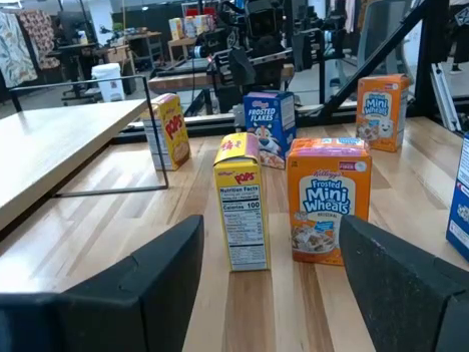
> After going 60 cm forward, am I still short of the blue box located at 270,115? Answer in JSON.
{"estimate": false}
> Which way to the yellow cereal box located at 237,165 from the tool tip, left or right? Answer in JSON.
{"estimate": "left"}
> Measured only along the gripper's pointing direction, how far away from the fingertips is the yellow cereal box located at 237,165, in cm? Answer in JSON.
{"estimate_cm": 17.4}
